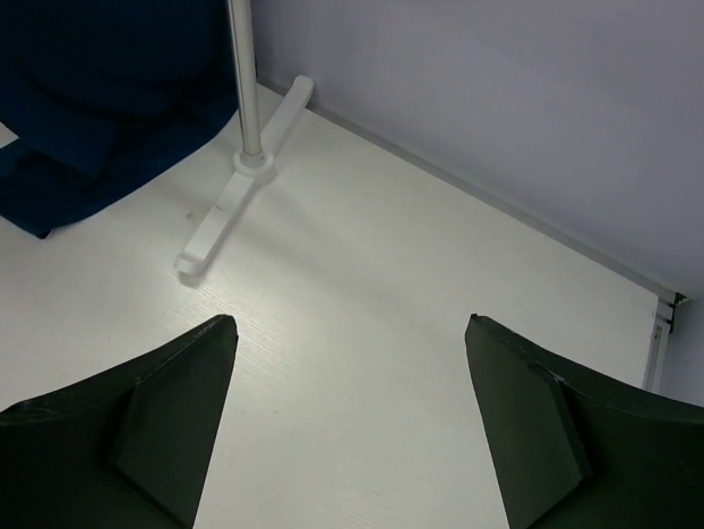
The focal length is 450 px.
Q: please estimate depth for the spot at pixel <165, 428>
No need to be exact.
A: 10 cm
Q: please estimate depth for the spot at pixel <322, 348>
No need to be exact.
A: 53 cm
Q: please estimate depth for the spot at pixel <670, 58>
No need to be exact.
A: 45 cm
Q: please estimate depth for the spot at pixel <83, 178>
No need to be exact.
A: 56 cm
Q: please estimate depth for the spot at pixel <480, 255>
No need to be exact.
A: 63 cm
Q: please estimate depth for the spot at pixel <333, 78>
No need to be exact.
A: 67 cm
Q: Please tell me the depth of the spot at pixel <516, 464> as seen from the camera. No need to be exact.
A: 10 cm
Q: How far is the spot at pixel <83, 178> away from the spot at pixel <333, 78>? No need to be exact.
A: 38 cm
